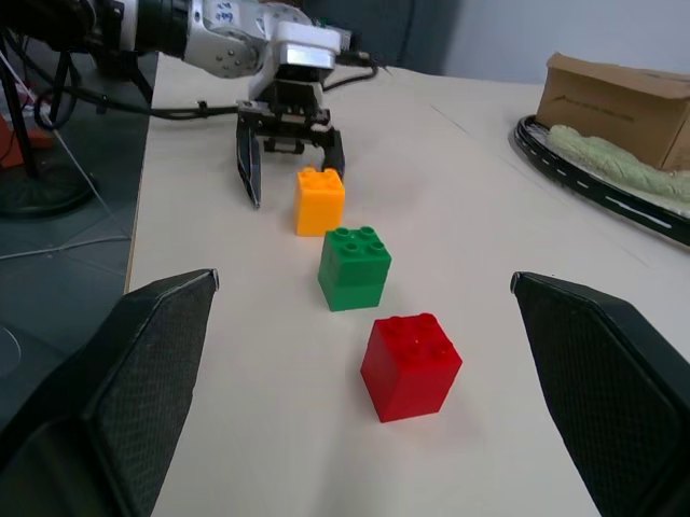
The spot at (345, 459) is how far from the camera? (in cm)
Roughly 16.8 centimetres

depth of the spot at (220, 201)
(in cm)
Roughly 31.7 centimetres

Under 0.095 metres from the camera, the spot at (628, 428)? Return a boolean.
True

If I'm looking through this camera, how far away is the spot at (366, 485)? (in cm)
Roughly 16.0 centimetres

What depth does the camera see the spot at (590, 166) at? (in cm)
Roughly 43.7 centimetres

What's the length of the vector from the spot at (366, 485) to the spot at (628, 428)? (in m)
Roughly 0.121 metres

